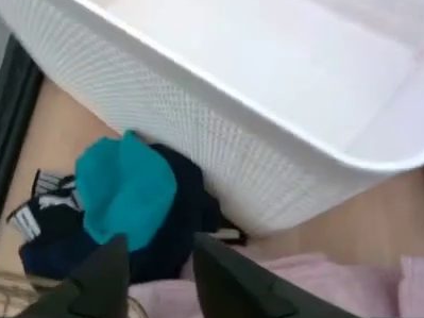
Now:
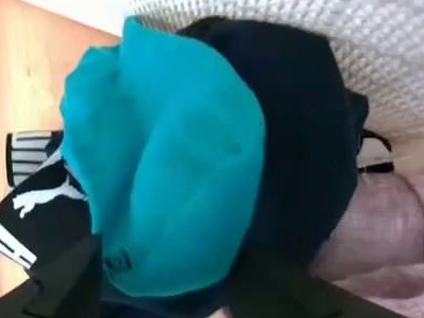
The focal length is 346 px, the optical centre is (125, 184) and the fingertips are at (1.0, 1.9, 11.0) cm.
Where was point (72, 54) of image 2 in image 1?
[93, 137]
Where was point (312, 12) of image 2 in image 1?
[199, 158]
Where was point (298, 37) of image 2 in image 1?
[194, 166]
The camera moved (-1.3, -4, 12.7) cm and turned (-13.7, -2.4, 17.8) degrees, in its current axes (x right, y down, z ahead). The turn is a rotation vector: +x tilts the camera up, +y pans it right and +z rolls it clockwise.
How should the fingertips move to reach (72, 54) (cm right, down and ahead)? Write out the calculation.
Same point in image 1: (93, 137)
Lens distortion: small
Corrected for the turn = (93, 137) rotated by (13.7, 2.4, -17.8) degrees = (79, 61)
Parallax in x = 79 - 72 = 7 px, too small to triangulate
Estimated depth: about 23.9 cm
Right of the camera = (x - centre x) * depth / focal length = (72 - 125) * 23.9 / 346 = -3.7 cm
Down from the camera = (y - centre y) * depth / focal length = (54 - 184) * 23.9 / 346 = -9.0 cm
From the fingertips = (right, down, depth) - fingertips = (-3.7, -9.0, 23.9) - (1.0, 1.9, 11.0) = (-4.7, -10.9, 12.9) cm
Between the fingers? no
